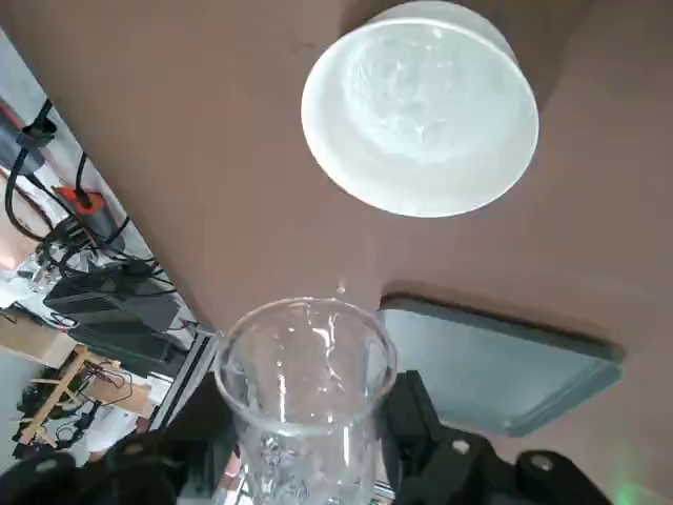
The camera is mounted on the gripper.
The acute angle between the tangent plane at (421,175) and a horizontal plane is 42 deg.
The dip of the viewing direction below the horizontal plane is 33 deg.
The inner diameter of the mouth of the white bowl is 11.2 cm.
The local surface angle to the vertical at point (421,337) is 89 deg.
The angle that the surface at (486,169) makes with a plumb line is 50 deg.
